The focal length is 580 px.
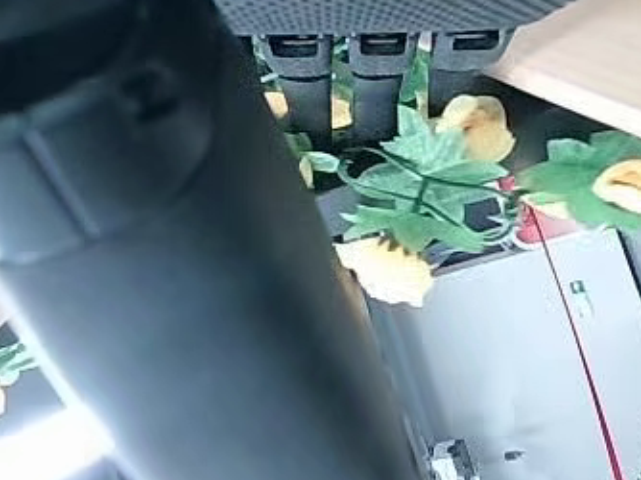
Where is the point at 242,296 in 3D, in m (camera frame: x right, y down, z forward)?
(-0.008, 0.006, 0.062)

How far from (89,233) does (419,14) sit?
0.203 feet

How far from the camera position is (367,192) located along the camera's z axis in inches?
7.12

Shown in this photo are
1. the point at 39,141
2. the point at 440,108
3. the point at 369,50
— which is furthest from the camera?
the point at 440,108

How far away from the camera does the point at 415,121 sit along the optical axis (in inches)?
6.72

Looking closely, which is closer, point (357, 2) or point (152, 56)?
point (152, 56)

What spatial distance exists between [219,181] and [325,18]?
41 mm

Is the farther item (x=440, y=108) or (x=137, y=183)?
(x=440, y=108)

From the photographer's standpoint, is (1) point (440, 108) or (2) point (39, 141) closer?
(2) point (39, 141)

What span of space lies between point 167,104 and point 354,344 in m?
0.037

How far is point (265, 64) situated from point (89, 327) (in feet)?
0.244

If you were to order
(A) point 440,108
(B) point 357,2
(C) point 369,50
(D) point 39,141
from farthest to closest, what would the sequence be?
(A) point 440,108 > (C) point 369,50 > (B) point 357,2 > (D) point 39,141

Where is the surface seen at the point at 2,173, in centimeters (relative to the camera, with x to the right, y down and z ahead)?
(-2.9, -0.6, 5.2)

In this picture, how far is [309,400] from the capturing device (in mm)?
68

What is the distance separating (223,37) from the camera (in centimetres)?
5.9

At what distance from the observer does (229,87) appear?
6.0cm

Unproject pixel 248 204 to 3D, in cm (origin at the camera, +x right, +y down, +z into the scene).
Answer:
(-0.8, -0.4, 6.1)

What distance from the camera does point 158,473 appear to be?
6.9cm

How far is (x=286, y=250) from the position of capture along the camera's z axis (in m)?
0.065

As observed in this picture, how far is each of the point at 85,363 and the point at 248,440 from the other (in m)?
0.020

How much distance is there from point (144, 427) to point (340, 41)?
0.104 m

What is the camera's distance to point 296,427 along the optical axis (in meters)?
0.068

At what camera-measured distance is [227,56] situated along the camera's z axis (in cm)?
6.0
